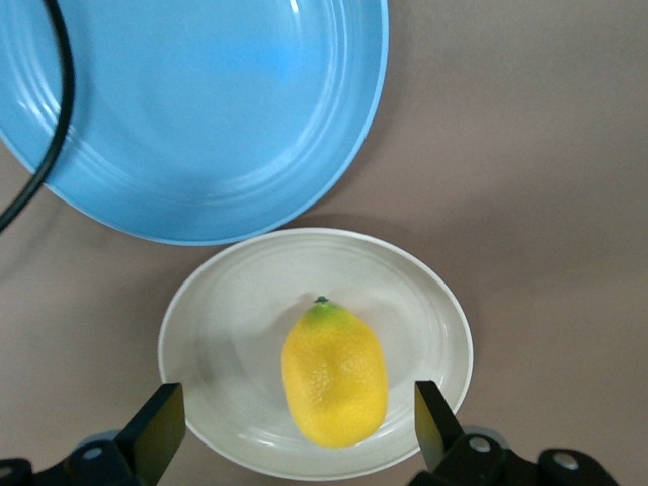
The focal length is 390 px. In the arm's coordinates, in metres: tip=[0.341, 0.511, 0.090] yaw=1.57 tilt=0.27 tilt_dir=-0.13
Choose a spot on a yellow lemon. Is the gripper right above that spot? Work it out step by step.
Yellow lemon: pixel (334, 375)
Going straight down, the gripper lands at: (310, 308)
Offset right in the image ≈ 0.014 m
Offset up in the image ≈ -0.022 m
Image right, in the arm's axes = (cos(yaw), sin(yaw)) = (cos(1.57), sin(1.57)) = (0.001, 1.000)
Image up, in the arm's axes = (-sin(yaw), cos(yaw)) = (-1.000, 0.001)
Move = offset right * image right + offset up * image up = 0.014 * (0.001, 1.000) + (-0.022) * (-1.000, 0.001) = (0.022, 0.014) m
Target = tip + move = (0.341, 0.511) + (0.022, 0.014) = (0.363, 0.525) m
Distance to move = sqrt(0.022^2 + 0.014^2) = 0.026 m
Lined up (within 0.02 m)? 0.026 >= 0.02, so no
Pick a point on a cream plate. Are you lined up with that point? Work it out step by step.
Cream plate: pixel (222, 333)
Going straight down, the gripper lands at: (310, 308)
Offset right in the image ≈ -0.058 m
Offset up in the image ≈ -0.031 m
Image right, in the arm's axes = (cos(yaw), sin(yaw)) = (cos(1.57), sin(1.57)) = (0.001, 1.000)
Image up, in the arm's axes = (-sin(yaw), cos(yaw)) = (-1.000, 0.001)
Move = offset right * image right + offset up * image up = -0.058 * (0.001, 1.000) + (-0.031) * (-1.000, 0.001) = (0.031, -0.058) m
Target = tip + move = (0.341, 0.511) + (0.031, -0.058) = (0.372, 0.453) m
Distance to move = sqrt(0.031^2 + (-0.058)^2) = 0.066 m
Lined up (within 0.02 m)? 0.066 >= 0.02, so no
